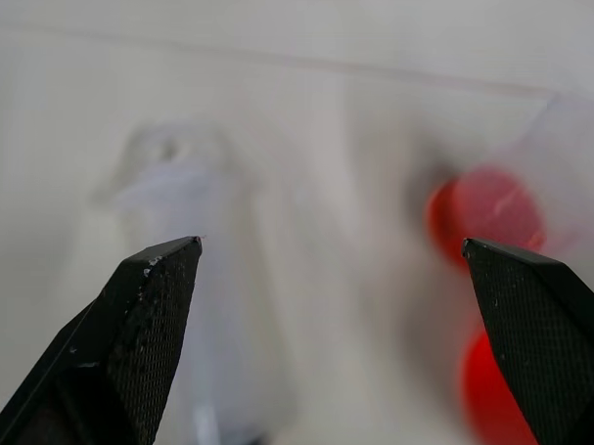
Is the point at [560, 349] less than 0.09 meters out from the lens? Reply YES or NO.

YES

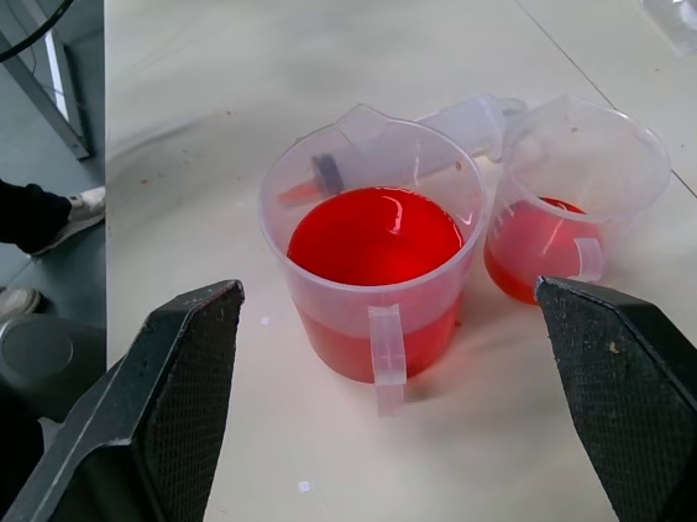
Is the point at [158, 127] less than 0.18 meters out from the lens? Reply YES or NO.

NO

